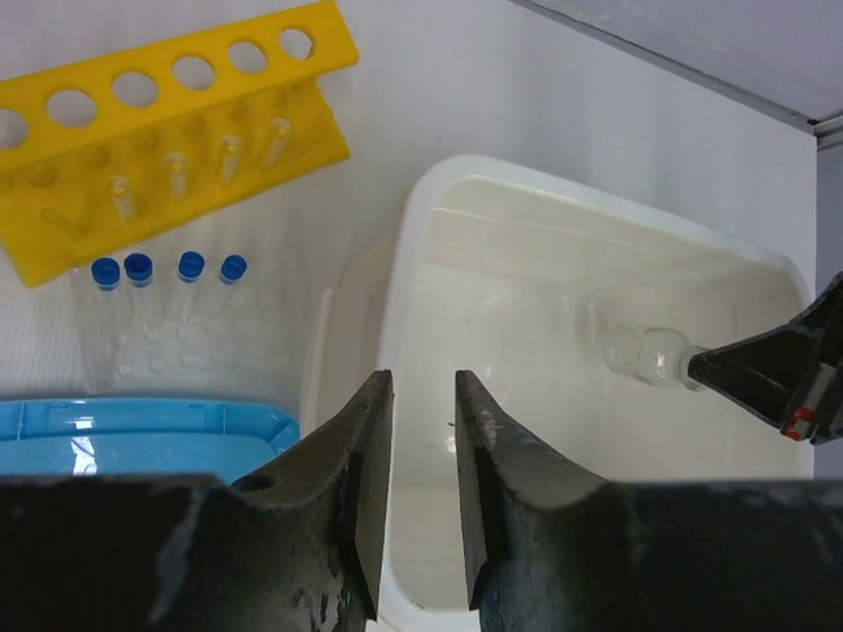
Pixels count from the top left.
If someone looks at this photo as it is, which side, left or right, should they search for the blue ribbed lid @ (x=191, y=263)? left
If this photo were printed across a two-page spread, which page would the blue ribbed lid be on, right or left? left
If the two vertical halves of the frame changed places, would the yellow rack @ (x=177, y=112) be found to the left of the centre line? no
